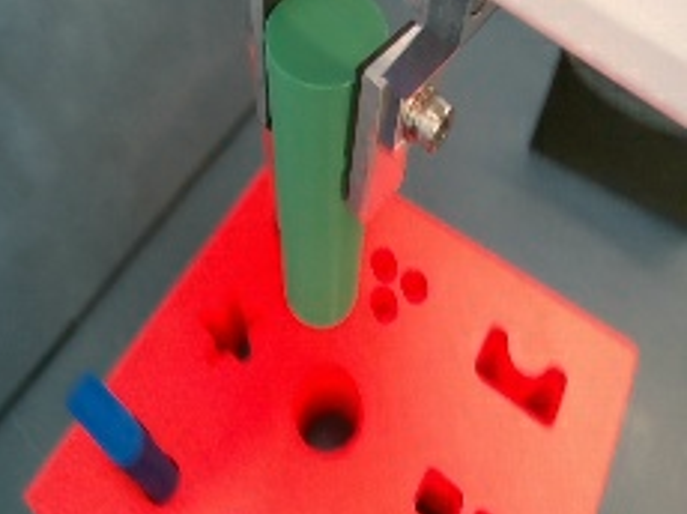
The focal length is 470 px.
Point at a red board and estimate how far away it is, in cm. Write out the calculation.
Location: (485, 410)
Opposite edges: (118, 370), (599, 501)
Apparent size = √((599 - 118)² + (501 - 370)²) = 499 px
Real size ≈ 24.7 cm
Depth = focal length · real size / apparent size = 470 · 24.7 / 499 = 23.3 cm
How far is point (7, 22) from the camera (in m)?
0.314
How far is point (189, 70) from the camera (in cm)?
38.2
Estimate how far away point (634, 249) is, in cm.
32.5
